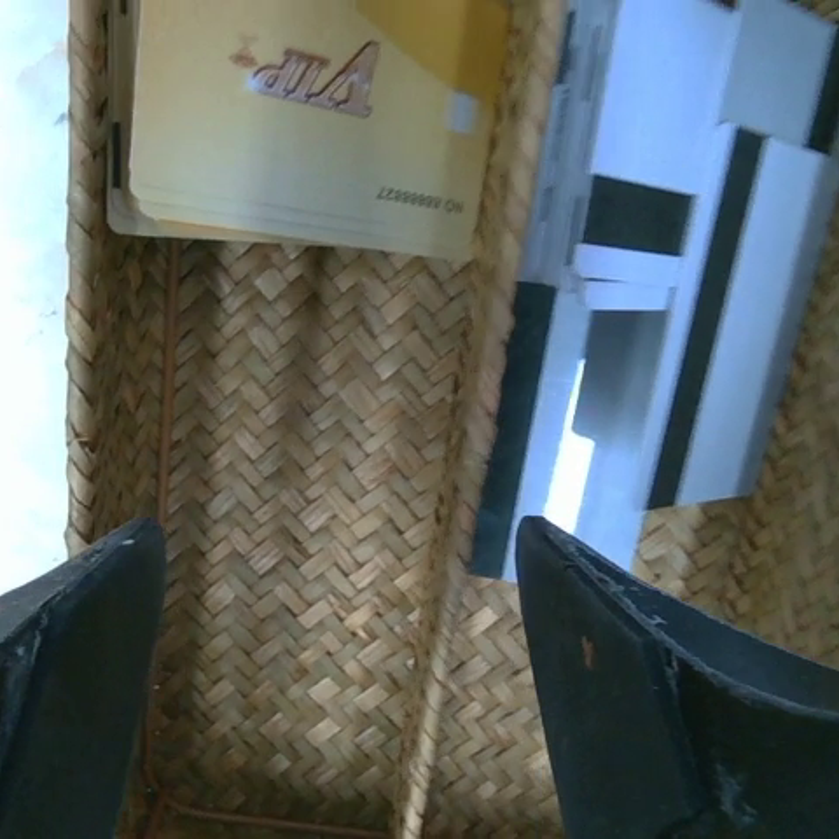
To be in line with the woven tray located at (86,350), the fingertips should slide 2.0 in to the left.
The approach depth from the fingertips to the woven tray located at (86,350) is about 1.1 in.
